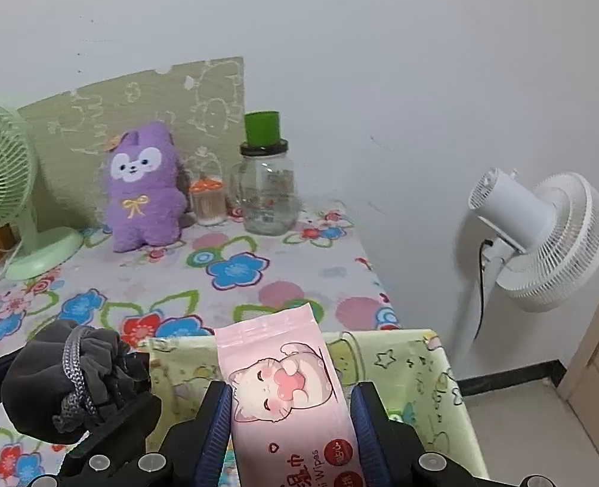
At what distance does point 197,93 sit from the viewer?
0.60m

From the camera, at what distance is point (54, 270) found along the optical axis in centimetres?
52.2

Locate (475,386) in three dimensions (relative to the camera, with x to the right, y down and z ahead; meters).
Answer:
(0.600, 0.460, 1.068)

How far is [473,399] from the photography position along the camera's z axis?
1.08 m

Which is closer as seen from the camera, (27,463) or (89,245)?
(27,463)

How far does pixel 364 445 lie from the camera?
8.9 centimetres

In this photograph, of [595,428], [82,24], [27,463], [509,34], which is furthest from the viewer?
[595,428]

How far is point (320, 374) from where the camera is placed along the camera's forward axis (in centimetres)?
11.7

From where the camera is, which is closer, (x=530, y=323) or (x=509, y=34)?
(x=509, y=34)

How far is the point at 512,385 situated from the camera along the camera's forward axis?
3.609ft

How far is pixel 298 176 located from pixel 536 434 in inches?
43.47

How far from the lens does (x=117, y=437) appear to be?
103 millimetres

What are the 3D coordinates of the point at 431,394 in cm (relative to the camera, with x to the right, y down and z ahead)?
(8.0, 8.8, 19.7)

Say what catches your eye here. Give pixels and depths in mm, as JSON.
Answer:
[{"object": "wipes pack", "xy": [295, 416], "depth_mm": 106}, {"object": "table", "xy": [235, 303], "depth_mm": 420}, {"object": "plush toy", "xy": [142, 190], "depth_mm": 545}]

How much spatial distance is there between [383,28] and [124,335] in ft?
2.09

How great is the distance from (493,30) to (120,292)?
81.3 cm

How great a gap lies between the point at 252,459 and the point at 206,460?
2.8 centimetres

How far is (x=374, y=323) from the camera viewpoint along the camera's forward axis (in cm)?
38.1
